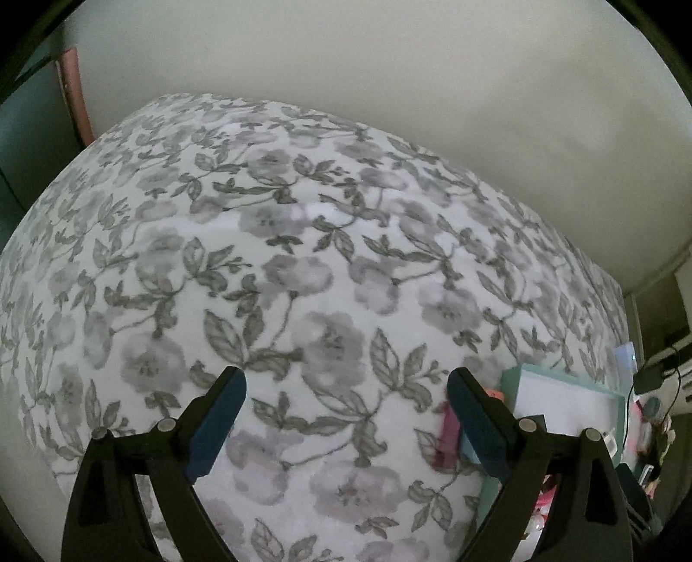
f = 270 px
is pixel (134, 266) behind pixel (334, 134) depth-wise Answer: No
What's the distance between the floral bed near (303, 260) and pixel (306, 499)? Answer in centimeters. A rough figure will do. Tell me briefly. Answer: Roughly 21 centimeters in a straight line.
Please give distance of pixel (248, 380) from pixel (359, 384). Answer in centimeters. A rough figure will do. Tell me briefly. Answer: ~9 centimeters
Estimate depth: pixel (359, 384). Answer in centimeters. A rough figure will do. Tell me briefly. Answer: That's 21 centimeters.
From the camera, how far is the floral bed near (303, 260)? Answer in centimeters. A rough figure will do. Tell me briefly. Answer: Somewhere near 25 centimeters.
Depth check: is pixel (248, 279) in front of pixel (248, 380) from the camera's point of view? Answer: No
